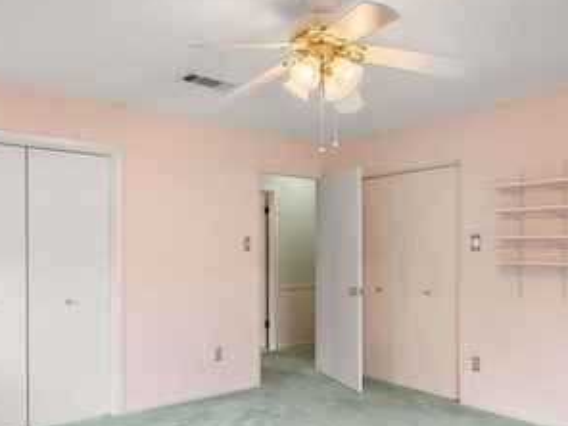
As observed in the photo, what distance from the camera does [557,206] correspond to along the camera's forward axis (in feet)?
11.2

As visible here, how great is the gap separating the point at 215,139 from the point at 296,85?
2154 millimetres

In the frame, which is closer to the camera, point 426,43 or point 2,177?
point 426,43

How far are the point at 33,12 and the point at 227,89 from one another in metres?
1.35

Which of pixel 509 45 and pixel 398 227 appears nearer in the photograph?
pixel 509 45

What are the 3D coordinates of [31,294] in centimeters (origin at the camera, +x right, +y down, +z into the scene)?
(-177, 59, 337)

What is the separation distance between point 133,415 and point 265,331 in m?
2.79

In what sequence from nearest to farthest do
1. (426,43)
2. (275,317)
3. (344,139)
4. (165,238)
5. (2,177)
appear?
(426,43) < (2,177) < (165,238) < (344,139) < (275,317)

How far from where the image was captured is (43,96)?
349 centimetres

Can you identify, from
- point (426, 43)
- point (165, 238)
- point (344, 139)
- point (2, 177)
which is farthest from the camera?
point (344, 139)

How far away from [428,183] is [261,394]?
2345 millimetres

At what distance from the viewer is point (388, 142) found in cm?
466

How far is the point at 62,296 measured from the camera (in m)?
3.49

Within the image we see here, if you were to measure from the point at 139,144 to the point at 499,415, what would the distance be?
348cm

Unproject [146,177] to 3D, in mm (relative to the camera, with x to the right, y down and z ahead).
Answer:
(-1092, -257, 3921)

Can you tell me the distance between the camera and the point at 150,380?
3.78 meters

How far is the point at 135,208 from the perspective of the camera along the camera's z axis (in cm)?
385

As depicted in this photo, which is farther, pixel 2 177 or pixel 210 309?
pixel 210 309

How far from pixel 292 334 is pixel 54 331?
350 centimetres

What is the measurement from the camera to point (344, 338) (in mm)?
4420

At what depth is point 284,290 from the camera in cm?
636

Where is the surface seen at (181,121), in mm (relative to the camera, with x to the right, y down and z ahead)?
(-851, -725, 4132)

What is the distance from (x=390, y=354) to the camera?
4.55m
